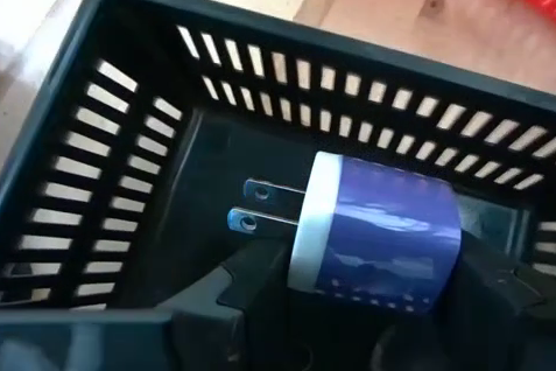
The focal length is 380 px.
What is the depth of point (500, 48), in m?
0.147
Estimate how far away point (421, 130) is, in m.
0.114
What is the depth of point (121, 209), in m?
0.124
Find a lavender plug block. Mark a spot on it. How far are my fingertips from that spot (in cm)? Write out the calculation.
Where the fingertips would meet: at (359, 230), depth ≈ 11.0 cm
Lavender plug block: at (378, 246), depth ≈ 8.0 cm
Ahead = object depth - fingertip depth = 8.0 - 11.0 = -3.0 cm
Right of the fingertips ≈ 0.1 cm
Down from the fingertips ≈ -0.2 cm
Total distance = √(ahead² + right² + down²) = √((-3.0)² + 0.1² + (-0.2)²) = 3.0 cm
